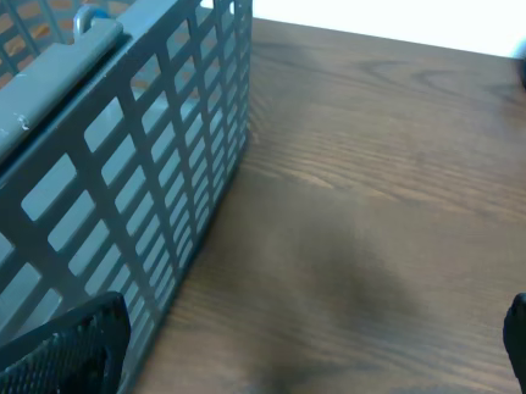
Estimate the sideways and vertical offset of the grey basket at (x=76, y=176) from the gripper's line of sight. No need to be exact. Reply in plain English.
9 centimetres left and 0 centimetres up in the gripper's own frame.

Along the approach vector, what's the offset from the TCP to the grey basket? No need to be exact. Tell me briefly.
About 7 centimetres.

